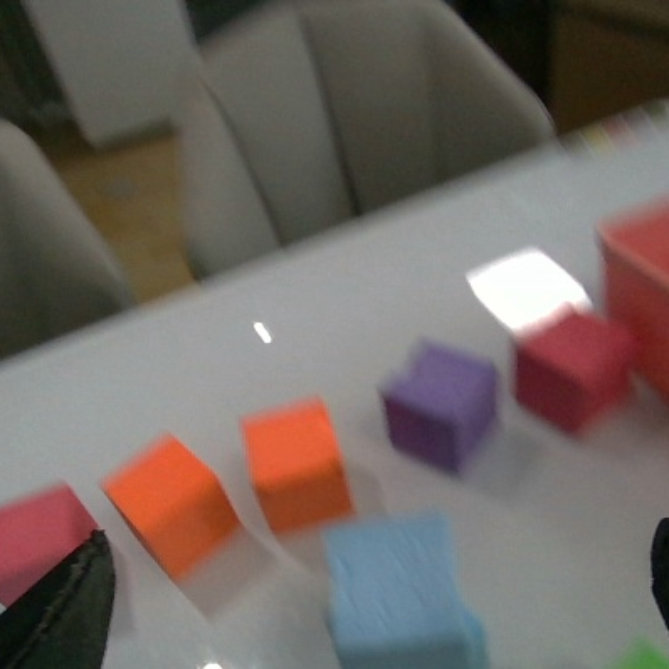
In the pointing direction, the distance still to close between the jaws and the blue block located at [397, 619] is 11.9 cm.
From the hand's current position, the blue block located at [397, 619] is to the right.
